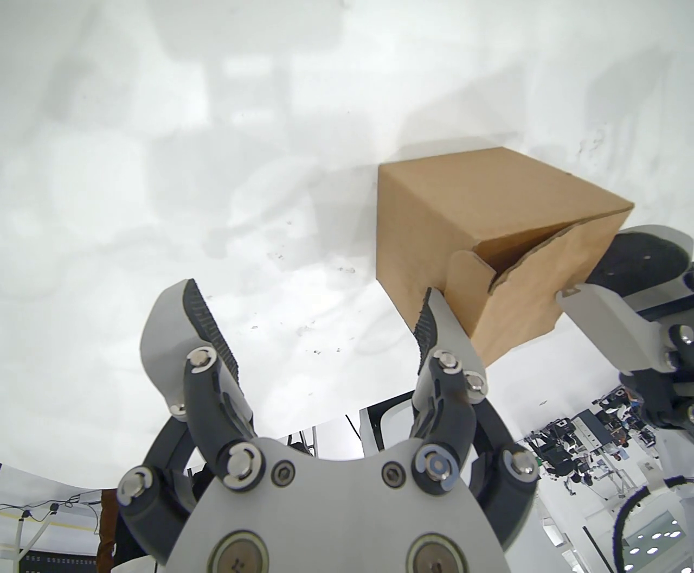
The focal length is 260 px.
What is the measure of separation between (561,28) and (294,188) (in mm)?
158

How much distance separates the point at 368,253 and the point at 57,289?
0.18 m

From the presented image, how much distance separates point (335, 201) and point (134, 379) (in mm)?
203

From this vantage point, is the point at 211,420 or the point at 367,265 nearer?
the point at 211,420

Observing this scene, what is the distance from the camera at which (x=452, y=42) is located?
0.355 ft

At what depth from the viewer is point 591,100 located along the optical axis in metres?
0.14

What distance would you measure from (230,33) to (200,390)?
124 mm

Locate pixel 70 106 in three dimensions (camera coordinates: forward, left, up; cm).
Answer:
(8.8, 10.2, 7.1)

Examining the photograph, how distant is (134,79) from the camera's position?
0.09 m

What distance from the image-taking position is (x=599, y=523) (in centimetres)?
437.6

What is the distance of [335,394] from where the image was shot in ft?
0.98

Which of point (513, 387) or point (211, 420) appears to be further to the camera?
point (513, 387)

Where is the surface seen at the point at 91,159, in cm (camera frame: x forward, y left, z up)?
(10.2, 10.4, 5.6)

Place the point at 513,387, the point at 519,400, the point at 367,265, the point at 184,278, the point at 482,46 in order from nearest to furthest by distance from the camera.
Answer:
the point at 482,46, the point at 184,278, the point at 367,265, the point at 513,387, the point at 519,400

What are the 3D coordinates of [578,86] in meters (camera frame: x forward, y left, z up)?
(0.135, -0.140, 0.120)

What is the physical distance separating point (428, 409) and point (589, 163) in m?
0.22

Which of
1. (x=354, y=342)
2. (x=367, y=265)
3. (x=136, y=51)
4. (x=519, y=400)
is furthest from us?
(x=519, y=400)

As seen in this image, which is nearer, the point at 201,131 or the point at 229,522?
the point at 229,522

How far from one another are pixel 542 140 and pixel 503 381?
3.33 m

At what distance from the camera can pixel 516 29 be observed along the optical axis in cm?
11.0

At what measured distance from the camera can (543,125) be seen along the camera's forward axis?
0.481ft

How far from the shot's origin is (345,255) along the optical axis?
0.566 feet

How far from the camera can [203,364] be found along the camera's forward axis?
76 millimetres
